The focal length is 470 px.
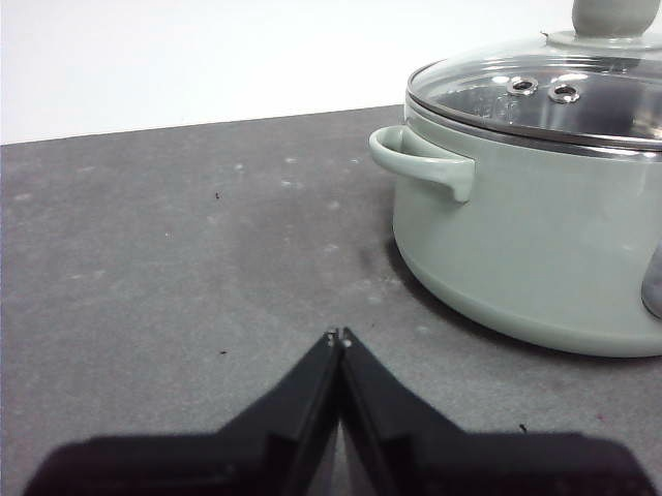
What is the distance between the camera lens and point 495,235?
253 millimetres

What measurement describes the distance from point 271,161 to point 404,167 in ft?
1.19

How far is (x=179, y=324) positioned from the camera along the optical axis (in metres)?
0.32

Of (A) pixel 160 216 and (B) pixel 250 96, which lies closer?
(A) pixel 160 216

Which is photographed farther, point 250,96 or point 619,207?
point 250,96

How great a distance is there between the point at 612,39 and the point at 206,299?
30.8 centimetres

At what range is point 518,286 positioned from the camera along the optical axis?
257 mm

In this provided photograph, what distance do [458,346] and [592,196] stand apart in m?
0.12

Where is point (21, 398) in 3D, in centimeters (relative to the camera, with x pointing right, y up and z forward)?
(-18.2, -8.6, 26.9)

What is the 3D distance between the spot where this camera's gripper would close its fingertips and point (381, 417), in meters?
0.05

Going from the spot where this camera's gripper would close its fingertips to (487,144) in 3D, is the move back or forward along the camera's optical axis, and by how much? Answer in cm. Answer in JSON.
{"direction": "forward", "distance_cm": 10.4}

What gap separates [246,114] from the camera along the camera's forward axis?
763 mm

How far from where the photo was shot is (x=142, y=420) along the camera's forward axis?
255 mm

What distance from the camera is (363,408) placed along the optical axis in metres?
0.09

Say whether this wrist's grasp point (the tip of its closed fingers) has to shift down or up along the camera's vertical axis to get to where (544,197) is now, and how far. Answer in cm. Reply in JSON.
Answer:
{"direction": "up", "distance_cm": 5.2}

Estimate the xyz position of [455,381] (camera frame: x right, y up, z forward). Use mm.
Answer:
(68, -77, 272)

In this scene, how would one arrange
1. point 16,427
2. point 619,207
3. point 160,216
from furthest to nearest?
point 160,216
point 16,427
point 619,207

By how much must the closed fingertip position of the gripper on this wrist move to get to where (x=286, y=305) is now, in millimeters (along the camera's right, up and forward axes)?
(-38, -14, 204)

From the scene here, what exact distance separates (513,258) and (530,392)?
0.253ft

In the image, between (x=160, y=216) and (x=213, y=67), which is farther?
(x=213, y=67)

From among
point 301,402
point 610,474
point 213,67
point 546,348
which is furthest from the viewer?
point 213,67

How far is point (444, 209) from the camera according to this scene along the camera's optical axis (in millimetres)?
271

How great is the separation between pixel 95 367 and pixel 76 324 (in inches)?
2.00

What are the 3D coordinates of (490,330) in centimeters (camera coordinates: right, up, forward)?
(9.9, -5.3, 30.7)

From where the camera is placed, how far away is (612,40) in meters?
0.27

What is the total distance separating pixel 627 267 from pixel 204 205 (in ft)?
1.25

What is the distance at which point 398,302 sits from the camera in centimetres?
33.6
